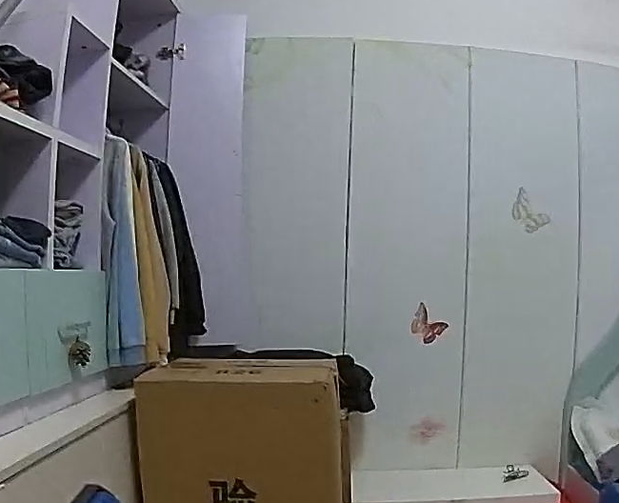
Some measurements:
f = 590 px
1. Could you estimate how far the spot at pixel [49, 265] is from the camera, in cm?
111
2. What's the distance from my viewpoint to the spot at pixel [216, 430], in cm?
118
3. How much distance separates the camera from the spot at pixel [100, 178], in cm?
136
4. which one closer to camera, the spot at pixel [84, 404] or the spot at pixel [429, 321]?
spot at pixel [84, 404]
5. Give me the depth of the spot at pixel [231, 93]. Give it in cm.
186
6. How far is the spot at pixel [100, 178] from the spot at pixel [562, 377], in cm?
155
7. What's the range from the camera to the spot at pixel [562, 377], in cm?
182
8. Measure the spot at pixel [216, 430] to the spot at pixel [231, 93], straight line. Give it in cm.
112
